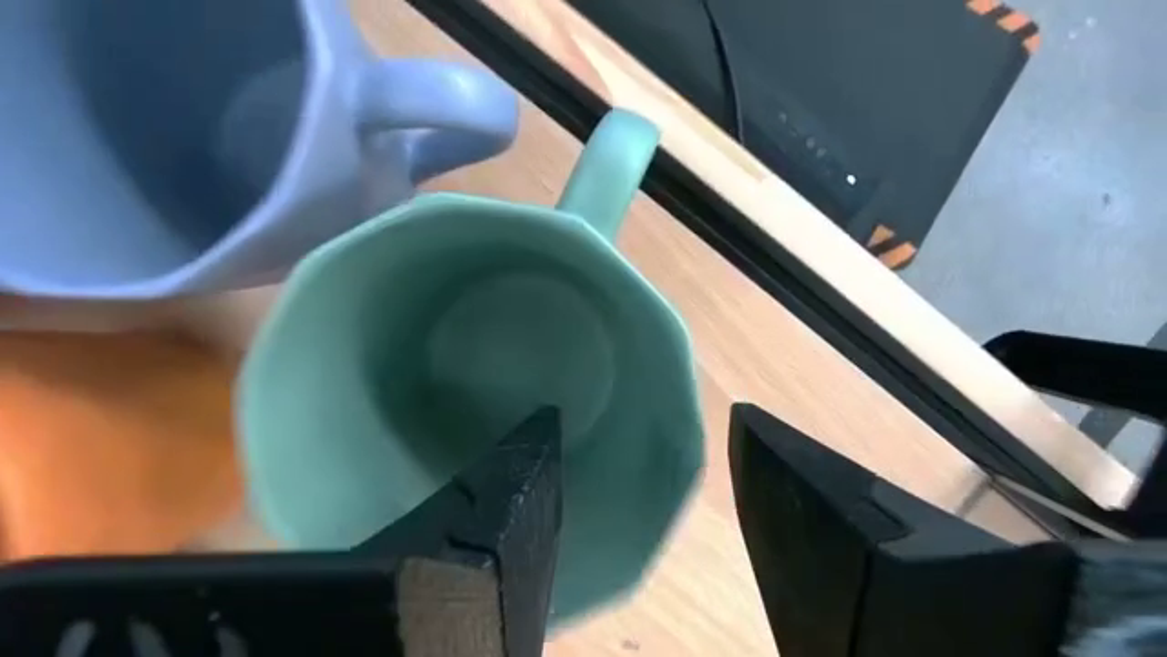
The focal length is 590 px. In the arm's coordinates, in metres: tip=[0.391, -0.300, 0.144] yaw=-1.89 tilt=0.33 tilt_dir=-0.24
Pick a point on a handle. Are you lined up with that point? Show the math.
Handle: pixel (447, 101)
Going straight down, the gripper lands at: (630, 374)
Error right in the image ≈ -0.041 m
Error up in the image ≈ 0.066 m
Image right, in the arm's axes = (cos(yaw), sin(yaw)) = (cos(-1.89), sin(-1.89)) = (-0.314, -0.949)
Image up, in the arm's axes = (-sin(yaw), cos(yaw)) = (0.949, -0.314)
Move = error right × image right + error up × image up = -0.041 × (-0.314, -0.949) + 0.066 × (0.949, -0.314) = (0.076, 0.018) m
New position = tip + move = (0.391, -0.300) + (0.076, 0.018) = (0.467, -0.282) m
Distance to move = √(0.076² + 0.018²) = 0.078 m
Lined up (within 0.02 m)? 0.078 ≥ 0.02, so no
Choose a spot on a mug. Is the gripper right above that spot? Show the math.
Mug: pixel (216, 130)
Going straight down, the gripper lands at: (630, 374)
Error right in the image ≈ -0.130 m
Error up in the image ≈ 0.078 m
Image right, in the arm's axes = (cos(yaw), sin(yaw)) = (cos(-1.89), sin(-1.89)) = (-0.314, -0.949)
Image up, in the arm's axes = (-sin(yaw), cos(yaw)) = (0.949, -0.314)
Move = error right × image right + error up × image up = -0.130 × (-0.314, -0.949) + 0.078 × (0.949, -0.314) = (0.115, 0.099) m
New position = tip + move = (0.391, -0.300) + (0.115, 0.099) = (0.506, -0.201) m
Distance to move = √(0.115² + 0.099²) = 0.152 m
Lined up (within 0.02 m)? 0.152 ≥ 0.02, so no
